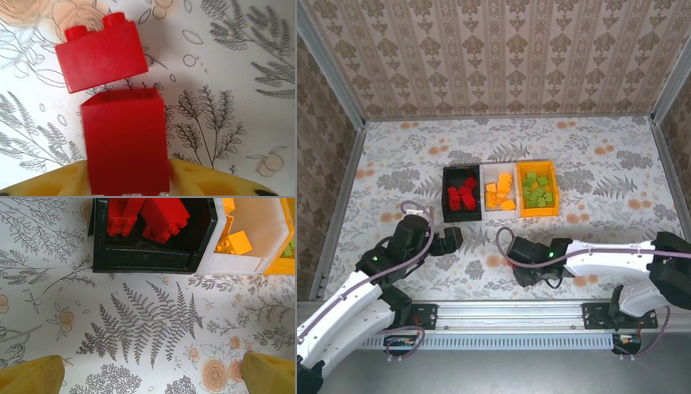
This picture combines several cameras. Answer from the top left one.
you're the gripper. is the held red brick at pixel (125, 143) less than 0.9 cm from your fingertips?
No
